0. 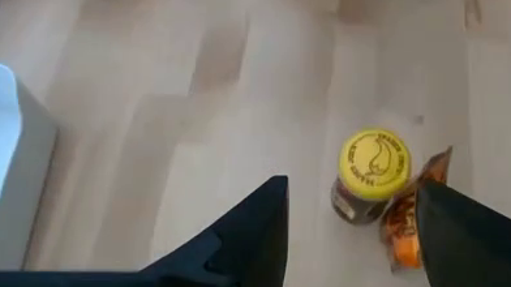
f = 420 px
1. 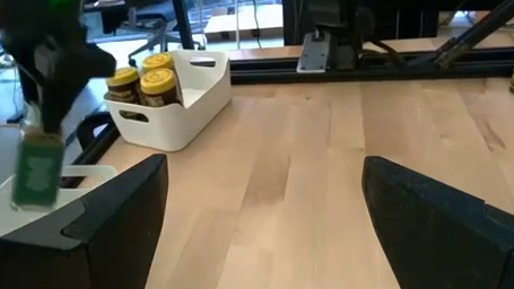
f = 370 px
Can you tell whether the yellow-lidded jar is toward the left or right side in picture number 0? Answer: Right.
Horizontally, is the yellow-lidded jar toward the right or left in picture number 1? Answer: Left.
